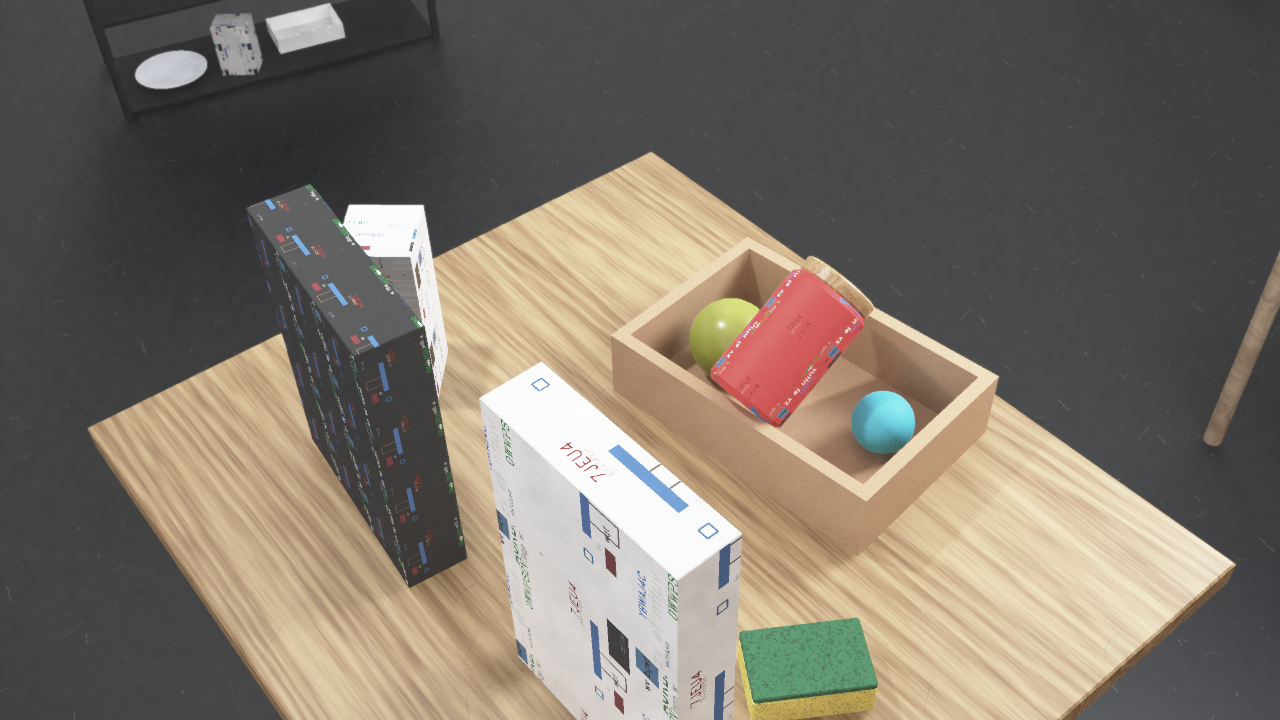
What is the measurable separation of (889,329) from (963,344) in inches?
43.20

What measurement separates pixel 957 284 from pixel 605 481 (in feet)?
5.645

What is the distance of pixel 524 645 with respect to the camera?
1.058m

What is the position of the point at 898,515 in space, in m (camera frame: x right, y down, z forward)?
(0.232, 0.139, 1.181)

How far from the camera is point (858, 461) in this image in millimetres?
1227

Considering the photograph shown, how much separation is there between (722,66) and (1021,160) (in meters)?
0.700

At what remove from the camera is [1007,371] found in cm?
225.1

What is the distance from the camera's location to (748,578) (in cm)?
113.8

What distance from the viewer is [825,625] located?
1.058m

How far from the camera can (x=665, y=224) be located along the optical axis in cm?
149.1

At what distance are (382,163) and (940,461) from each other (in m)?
1.796

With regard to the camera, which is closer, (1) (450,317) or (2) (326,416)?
(2) (326,416)

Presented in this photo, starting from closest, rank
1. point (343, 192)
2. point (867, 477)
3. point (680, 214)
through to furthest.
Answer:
point (867, 477) < point (680, 214) < point (343, 192)

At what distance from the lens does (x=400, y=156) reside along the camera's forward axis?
107.81 inches

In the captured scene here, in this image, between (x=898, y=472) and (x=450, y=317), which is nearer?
(x=898, y=472)

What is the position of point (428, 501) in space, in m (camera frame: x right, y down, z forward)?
(-0.174, 0.116, 1.084)

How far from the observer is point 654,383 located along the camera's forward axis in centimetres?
124.2
